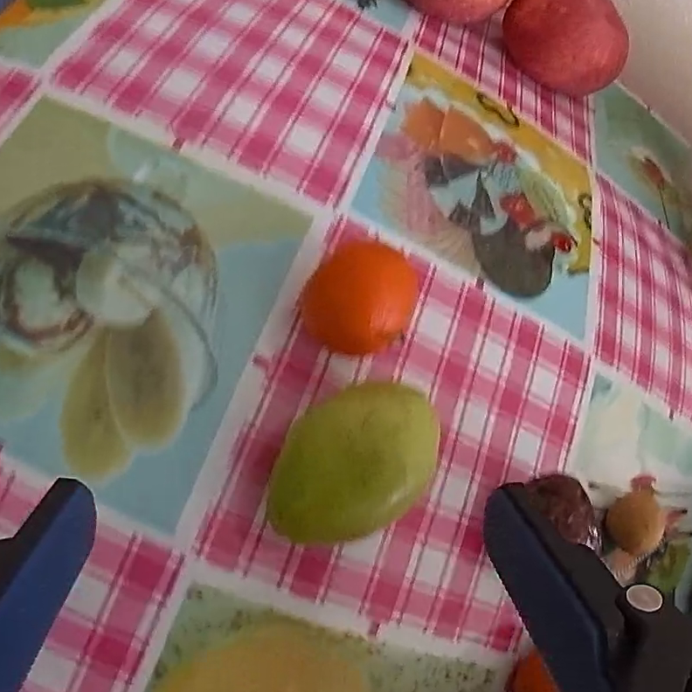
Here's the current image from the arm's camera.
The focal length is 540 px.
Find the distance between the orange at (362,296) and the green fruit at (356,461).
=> Straight line: 4.5 cm.
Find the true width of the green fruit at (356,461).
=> 4.2 cm
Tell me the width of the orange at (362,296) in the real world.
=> 3.0 cm or so.
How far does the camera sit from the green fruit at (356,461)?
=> It's roughly 12.7 cm from the lens.
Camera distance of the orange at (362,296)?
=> Its depth is about 14.4 cm.
